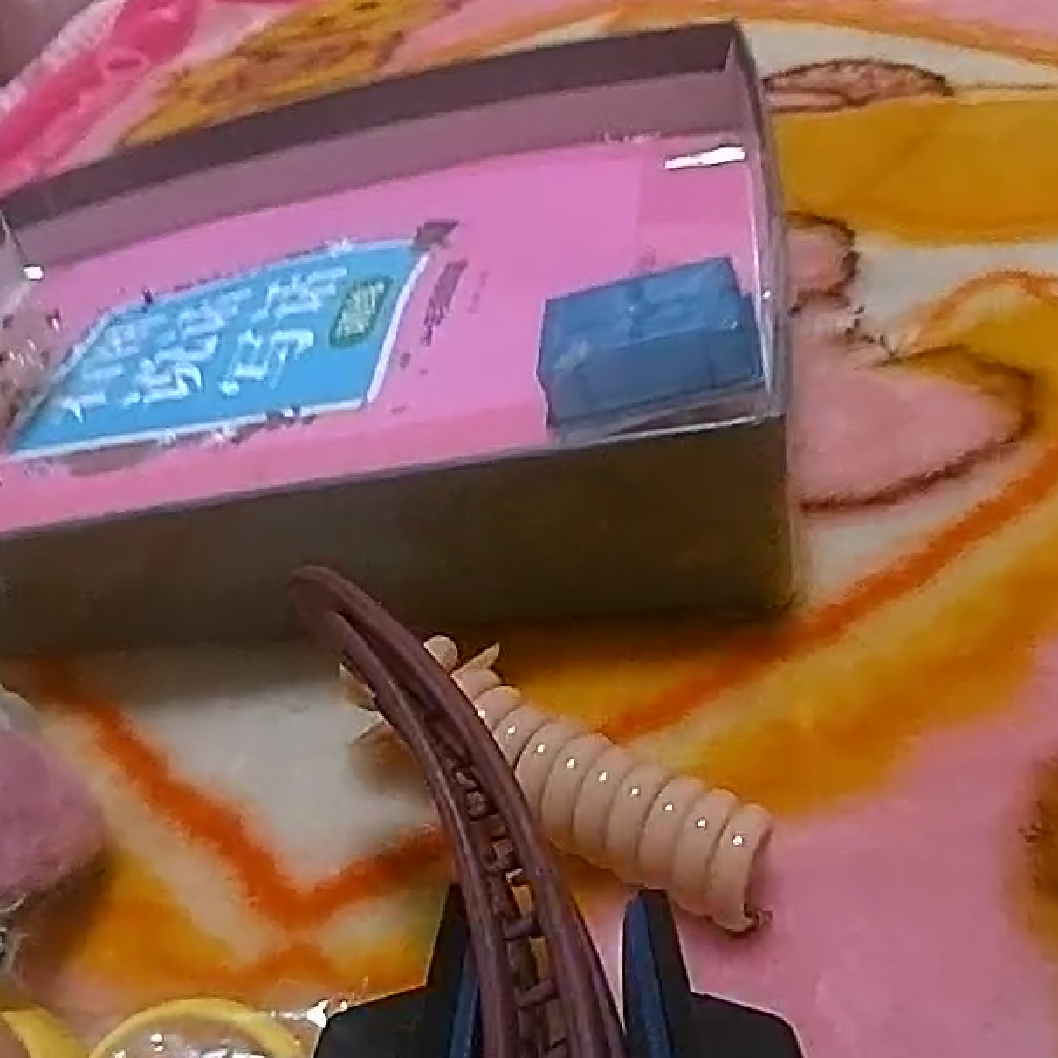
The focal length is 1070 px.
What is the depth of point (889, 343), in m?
0.233
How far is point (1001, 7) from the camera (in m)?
0.368
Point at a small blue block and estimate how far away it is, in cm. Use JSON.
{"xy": [674, 334], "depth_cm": 19.7}
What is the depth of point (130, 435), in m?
0.271
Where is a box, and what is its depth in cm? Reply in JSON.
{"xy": [442, 334], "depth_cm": 26.5}
